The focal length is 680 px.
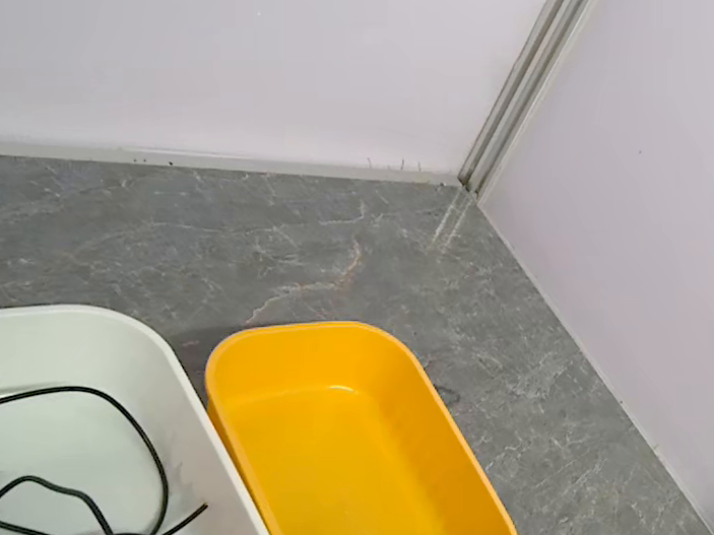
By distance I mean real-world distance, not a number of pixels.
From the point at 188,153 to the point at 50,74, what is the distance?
123mm

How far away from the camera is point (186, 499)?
19.44 inches

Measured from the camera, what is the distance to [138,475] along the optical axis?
0.508 m

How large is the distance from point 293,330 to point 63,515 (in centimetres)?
17.8

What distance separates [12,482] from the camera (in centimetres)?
45.5

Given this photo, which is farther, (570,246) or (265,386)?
(570,246)

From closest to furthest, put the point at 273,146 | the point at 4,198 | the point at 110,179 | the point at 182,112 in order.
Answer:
the point at 4,198
the point at 110,179
the point at 182,112
the point at 273,146

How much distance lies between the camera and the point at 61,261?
62.7 cm

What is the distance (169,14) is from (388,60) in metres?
0.223

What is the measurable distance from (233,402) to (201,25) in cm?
33.7

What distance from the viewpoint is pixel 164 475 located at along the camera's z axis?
50.6 cm

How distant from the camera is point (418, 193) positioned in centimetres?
89.4

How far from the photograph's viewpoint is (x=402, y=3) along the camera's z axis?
787 mm

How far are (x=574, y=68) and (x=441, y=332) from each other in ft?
1.238

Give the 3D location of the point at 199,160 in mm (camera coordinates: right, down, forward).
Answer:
(-138, -92, 780)

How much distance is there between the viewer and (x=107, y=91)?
0.731 metres

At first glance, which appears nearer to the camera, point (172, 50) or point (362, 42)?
point (172, 50)

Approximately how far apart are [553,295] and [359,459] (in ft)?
1.415

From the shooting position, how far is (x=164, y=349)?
1.664 ft

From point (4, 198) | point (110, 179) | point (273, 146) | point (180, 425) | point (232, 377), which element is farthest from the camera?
point (273, 146)

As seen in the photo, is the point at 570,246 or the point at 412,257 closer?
the point at 412,257

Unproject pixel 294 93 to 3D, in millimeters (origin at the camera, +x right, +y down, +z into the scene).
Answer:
(-52, -165, 809)

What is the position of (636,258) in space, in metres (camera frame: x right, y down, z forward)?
(0.334, -0.016, 0.788)
